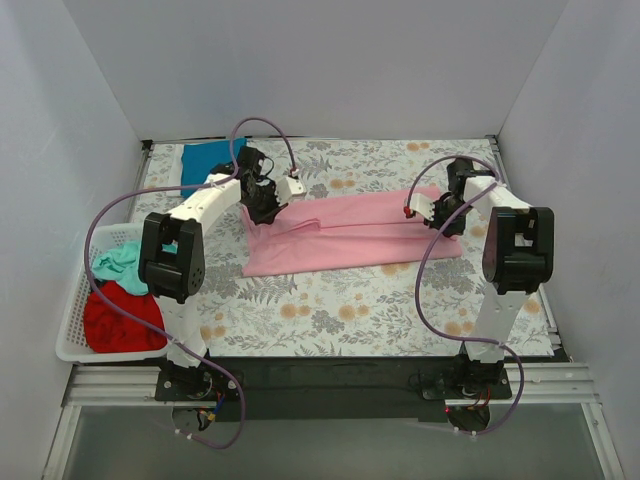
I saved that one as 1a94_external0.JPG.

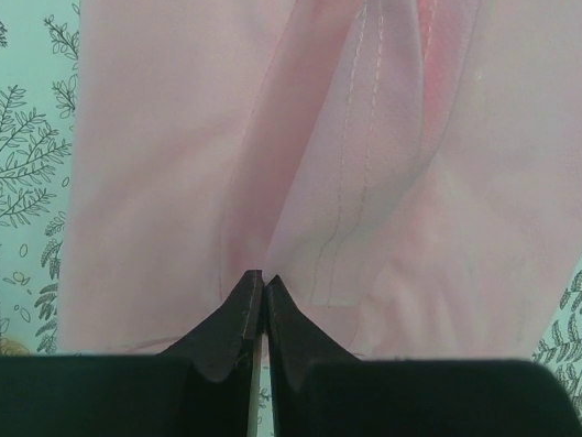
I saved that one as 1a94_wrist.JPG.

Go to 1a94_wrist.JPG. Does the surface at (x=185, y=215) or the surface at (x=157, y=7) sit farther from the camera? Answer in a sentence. It's the surface at (x=185, y=215).
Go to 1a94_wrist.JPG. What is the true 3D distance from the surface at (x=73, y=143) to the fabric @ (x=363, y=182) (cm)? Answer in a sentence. They're about 13.3 cm apart.
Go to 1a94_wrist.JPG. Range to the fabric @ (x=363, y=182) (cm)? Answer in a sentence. The camera is 17.7 cm from the fabric @ (x=363, y=182).
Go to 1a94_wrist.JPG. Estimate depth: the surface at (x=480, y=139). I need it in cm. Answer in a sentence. It's 18.7 cm away.
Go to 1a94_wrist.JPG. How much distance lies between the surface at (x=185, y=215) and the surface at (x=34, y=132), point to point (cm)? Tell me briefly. ~7.9 cm
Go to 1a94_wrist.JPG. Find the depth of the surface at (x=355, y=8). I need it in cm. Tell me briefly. Approximately 17.2 cm.
